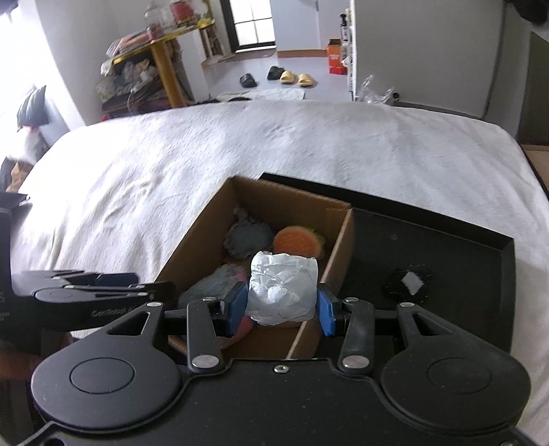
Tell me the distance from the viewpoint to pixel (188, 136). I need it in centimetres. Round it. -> 57 centimetres
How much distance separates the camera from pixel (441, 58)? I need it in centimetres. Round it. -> 95 centimetres
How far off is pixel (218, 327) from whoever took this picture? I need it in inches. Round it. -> 4 inches
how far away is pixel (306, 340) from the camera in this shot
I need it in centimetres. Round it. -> 19 centimetres
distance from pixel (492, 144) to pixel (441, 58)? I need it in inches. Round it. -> 39 inches
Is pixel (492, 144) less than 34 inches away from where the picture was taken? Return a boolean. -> true
